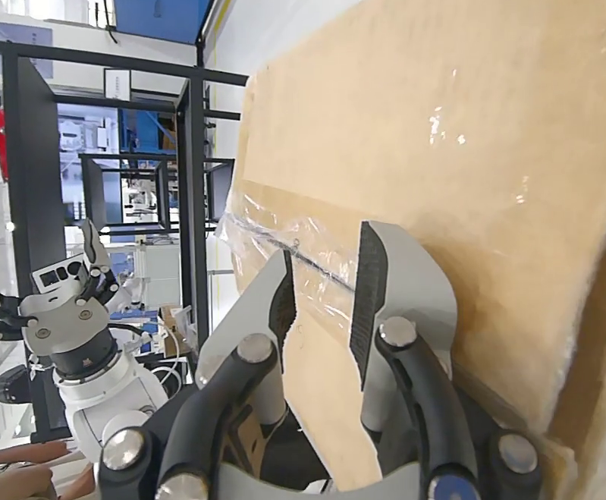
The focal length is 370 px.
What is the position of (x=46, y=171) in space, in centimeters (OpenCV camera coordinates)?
(-56.2, -16.5, 83.3)

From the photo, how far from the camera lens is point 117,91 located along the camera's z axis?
9.564 feet

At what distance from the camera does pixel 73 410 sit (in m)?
0.430

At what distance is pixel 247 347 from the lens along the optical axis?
0.283 ft

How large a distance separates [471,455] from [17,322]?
432mm

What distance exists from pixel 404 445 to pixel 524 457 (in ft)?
0.076

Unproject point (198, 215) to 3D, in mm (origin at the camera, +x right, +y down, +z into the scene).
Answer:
(-231, -68, 827)

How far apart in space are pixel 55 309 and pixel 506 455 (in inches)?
16.94

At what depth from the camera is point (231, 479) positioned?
65 millimetres

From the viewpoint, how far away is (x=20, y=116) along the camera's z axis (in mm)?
679

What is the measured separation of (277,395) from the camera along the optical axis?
0.289ft

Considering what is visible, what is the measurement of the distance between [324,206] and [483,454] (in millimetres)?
140

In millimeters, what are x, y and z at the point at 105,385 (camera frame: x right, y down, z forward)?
(-217, 150, 425)

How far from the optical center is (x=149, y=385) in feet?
1.551

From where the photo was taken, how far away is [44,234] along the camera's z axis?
0.807 metres

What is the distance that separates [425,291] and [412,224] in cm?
5.4

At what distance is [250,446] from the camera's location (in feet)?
0.272
